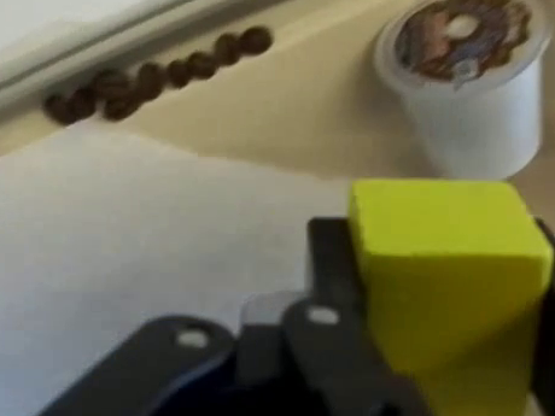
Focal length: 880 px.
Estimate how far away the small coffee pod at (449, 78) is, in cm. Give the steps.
Physical size: about 4.7 cm
Edges: (376, 72), (541, 87)
Size in pixels = sqrt((541 - 376)^2 + (87 - 72)^2) = 166 px
Depth = focal length * physical size / size in pixels = 880 * 4.7 / 166 = 24.9 cm
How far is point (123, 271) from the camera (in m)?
0.27
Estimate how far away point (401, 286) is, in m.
0.15
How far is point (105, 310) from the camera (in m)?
0.27
